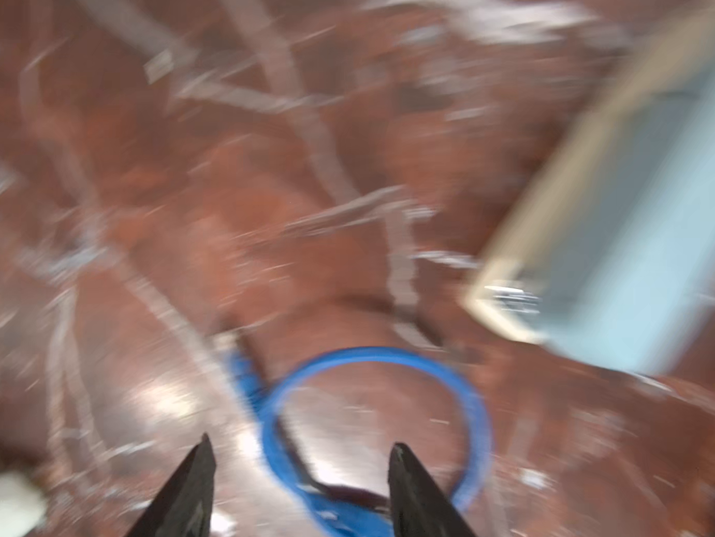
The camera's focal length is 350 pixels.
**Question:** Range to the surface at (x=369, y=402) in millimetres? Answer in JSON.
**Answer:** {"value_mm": 190}

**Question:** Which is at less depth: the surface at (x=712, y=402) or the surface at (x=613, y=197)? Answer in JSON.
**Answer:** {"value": "surface at (x=613, y=197)"}

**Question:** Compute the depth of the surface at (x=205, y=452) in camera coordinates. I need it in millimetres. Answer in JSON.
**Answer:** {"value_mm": 85}

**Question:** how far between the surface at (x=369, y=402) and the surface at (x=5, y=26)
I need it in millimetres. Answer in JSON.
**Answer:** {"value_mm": 240}

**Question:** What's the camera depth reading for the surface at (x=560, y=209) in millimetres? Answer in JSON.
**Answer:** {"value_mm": 180}

